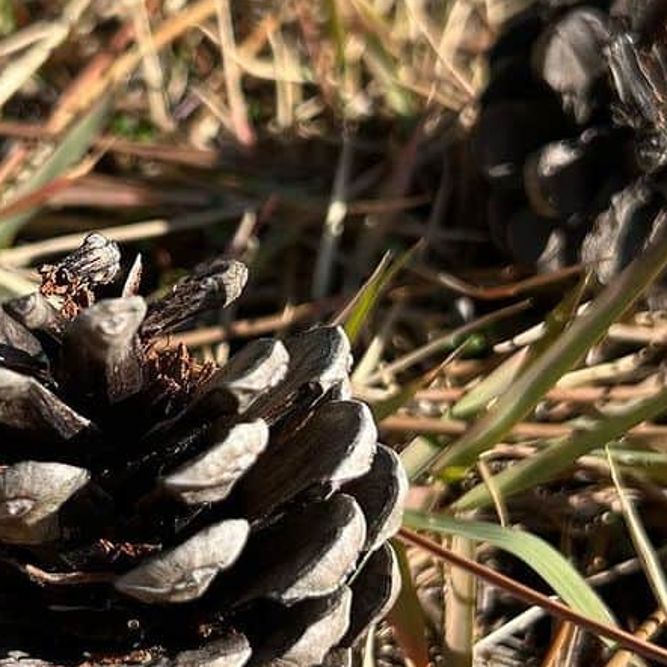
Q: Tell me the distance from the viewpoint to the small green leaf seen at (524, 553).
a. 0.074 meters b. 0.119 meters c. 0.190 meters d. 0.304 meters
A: c. 0.190 meters
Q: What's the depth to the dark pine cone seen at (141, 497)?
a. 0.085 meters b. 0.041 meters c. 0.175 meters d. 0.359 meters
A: c. 0.175 meters
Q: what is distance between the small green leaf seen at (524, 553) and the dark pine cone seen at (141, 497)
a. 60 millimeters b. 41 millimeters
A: b. 41 millimeters
